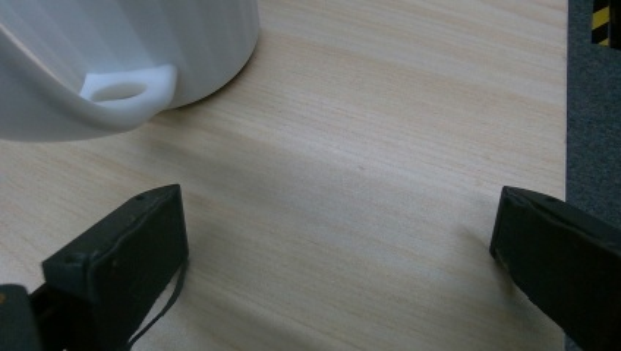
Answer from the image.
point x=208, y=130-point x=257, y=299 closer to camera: Point x=257, y=299
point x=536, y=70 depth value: 5.2 in
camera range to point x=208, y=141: 4.7 in
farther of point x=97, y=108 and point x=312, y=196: Point x=312, y=196
